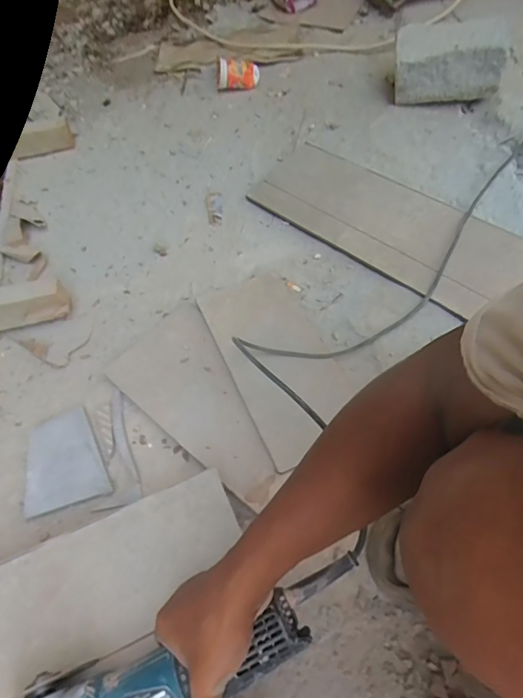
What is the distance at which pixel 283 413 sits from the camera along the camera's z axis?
575 mm

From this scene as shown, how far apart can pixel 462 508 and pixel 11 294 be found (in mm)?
698

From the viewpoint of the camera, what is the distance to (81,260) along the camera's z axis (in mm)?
799

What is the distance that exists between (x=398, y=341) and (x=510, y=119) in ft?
1.740

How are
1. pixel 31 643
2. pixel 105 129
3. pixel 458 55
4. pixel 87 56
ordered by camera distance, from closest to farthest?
pixel 31 643 < pixel 458 55 < pixel 105 129 < pixel 87 56

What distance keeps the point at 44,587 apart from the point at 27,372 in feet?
1.128

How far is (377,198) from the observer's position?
0.767m

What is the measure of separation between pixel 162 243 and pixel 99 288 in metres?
0.143

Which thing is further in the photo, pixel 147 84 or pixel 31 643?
pixel 147 84

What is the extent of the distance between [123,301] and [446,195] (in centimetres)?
58.5

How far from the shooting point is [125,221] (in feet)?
2.788

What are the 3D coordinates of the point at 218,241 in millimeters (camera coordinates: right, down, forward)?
(-81, -199, 805)

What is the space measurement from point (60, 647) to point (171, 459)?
232mm

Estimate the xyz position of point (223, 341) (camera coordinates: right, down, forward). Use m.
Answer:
(-0.058, -0.011, 0.660)

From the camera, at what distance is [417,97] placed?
90.0 centimetres

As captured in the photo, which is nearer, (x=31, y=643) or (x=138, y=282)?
(x=31, y=643)

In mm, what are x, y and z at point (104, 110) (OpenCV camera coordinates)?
(-384, -583, 1053)

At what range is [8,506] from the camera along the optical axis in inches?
22.67

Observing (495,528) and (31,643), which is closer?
(495,528)

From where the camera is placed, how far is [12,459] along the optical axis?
1.987ft

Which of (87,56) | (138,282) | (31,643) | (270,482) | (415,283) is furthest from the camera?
(87,56)

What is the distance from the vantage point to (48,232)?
2.741ft

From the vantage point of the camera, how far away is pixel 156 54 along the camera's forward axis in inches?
46.79
